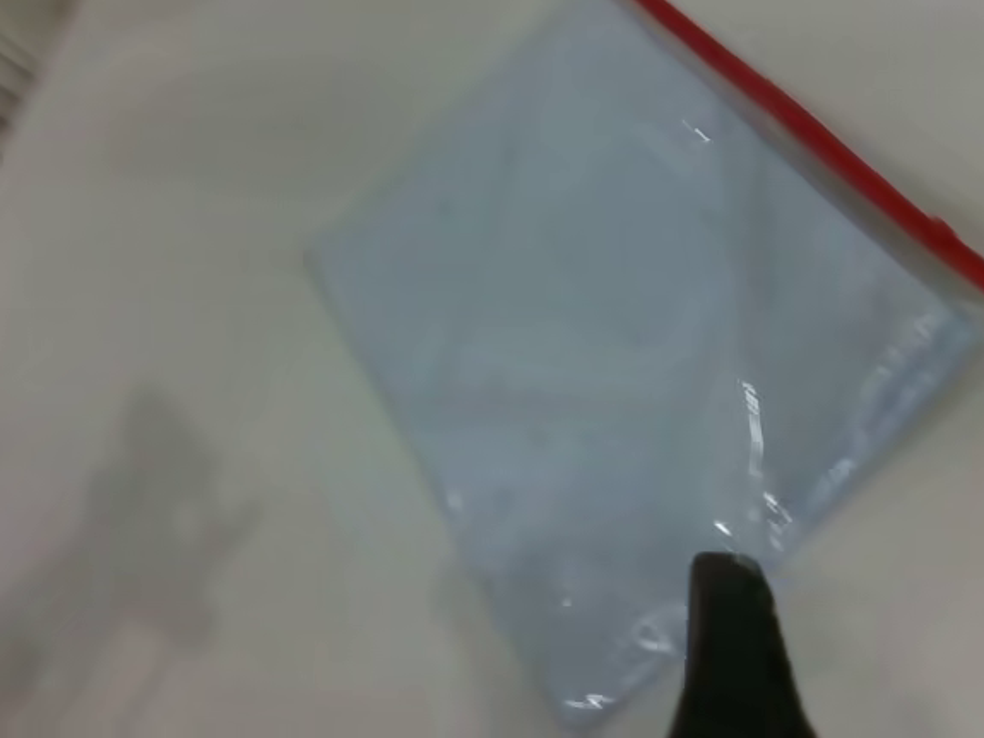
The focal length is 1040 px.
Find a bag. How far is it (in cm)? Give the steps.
Pixel: (651, 315)
Edges: (442, 507), (822, 127)
Size in pixels = sqrt((822 - 442)^2 + (507 - 127)^2) = 537 px
Actual size ≈ 20.6 cm
Depth = focal length * actual size / size in pixels = 1040 * 20.6 / 537 = 39.9 cm
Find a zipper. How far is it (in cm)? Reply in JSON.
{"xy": [805, 129], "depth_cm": 38.8}
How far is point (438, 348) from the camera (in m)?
0.447
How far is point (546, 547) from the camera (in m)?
0.382
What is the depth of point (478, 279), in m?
0.447
